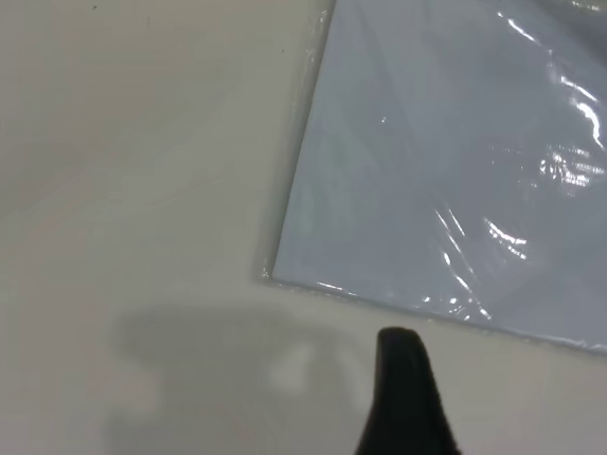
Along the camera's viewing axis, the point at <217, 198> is 0.40 metres out.
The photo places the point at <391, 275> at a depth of 0.40 metres.
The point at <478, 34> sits 0.43 metres from the camera.
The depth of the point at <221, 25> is 0.42 metres.
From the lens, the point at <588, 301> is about 0.41 metres away.
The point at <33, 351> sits 0.37 metres from the camera.
